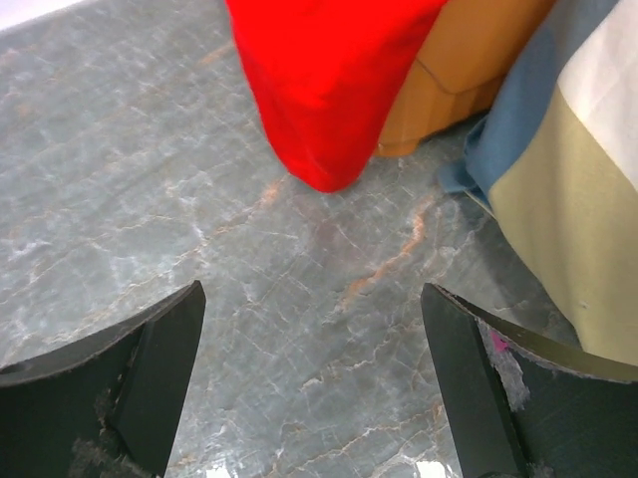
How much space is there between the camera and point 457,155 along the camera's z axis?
0.950ft

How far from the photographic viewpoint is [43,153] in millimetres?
352

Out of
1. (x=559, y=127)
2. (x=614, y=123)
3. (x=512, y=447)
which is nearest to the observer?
(x=512, y=447)

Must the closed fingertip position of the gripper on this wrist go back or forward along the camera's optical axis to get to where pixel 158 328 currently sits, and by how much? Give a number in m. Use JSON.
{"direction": "back", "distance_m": 0.042}

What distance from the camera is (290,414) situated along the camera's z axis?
0.235 m

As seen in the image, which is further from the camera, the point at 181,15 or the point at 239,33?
the point at 181,15

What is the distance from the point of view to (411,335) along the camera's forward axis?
24.3 centimetres

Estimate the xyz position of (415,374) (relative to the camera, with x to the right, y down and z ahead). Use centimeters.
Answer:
(5.9, 8.1, 23.4)

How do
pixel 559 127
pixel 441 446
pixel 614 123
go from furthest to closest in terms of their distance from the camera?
pixel 441 446 > pixel 559 127 > pixel 614 123

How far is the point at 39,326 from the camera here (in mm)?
283

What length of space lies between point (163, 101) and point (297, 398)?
286 millimetres

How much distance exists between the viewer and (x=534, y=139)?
0.187m

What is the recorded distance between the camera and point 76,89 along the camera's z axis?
381mm

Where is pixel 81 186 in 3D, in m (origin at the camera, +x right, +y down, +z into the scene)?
(-0.202, -0.046, 0.330)

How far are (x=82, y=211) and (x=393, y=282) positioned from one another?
0.257 metres

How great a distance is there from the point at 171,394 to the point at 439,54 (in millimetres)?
194

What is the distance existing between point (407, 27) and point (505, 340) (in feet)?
0.382

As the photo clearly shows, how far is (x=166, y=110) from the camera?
0.352 m

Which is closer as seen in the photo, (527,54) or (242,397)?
(527,54)

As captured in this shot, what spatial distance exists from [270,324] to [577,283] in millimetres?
175

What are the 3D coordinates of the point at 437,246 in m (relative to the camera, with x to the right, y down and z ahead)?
(0.081, 0.004, 0.264)

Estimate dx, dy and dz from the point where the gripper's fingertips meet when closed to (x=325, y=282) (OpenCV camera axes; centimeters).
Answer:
(0.8, 0.8, 11.6)

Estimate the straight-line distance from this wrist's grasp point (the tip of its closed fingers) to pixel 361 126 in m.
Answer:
0.093

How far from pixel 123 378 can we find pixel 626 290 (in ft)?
0.605

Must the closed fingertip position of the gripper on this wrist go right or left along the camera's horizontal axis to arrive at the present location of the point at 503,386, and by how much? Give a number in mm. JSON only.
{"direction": "right", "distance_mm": 44}

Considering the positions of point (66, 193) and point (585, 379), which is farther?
point (66, 193)

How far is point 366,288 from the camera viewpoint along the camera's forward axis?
0.851 feet
